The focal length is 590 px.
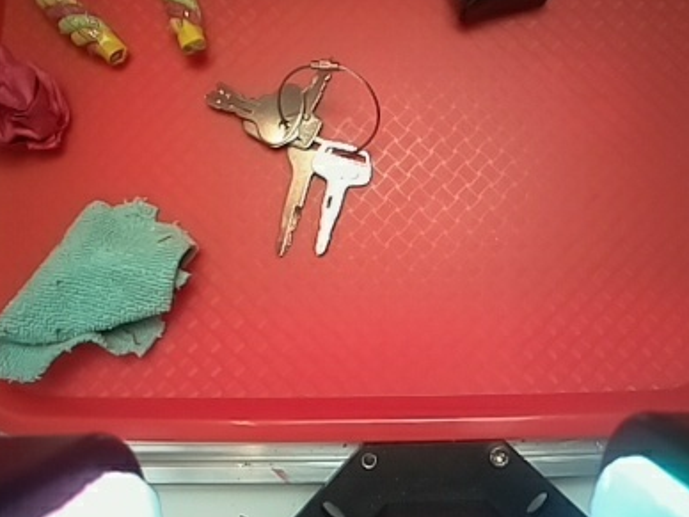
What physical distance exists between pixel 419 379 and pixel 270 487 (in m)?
0.094

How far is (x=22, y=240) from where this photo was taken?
30.9cm

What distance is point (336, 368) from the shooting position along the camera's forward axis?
29.3 cm

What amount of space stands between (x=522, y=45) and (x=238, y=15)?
0.503 feet

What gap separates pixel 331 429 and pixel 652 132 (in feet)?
0.735

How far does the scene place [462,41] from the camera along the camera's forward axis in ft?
1.011

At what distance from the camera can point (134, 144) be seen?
0.310 m

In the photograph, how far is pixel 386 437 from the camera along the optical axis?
0.278 meters

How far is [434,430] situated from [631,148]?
6.96 inches

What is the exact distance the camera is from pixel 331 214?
30.0 centimetres

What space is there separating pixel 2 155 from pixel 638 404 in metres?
0.356

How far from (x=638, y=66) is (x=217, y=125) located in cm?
22.5

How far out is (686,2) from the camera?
30.5 cm

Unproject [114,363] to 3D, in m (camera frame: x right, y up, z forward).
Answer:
(-0.117, -0.053, 0.296)

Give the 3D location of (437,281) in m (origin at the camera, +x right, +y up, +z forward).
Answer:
(0.047, -0.012, 0.296)

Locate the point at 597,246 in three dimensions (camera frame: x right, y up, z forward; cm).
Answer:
(12.9, 0.6, 29.5)

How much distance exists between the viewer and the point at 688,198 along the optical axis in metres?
0.295

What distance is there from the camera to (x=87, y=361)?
0.296 metres
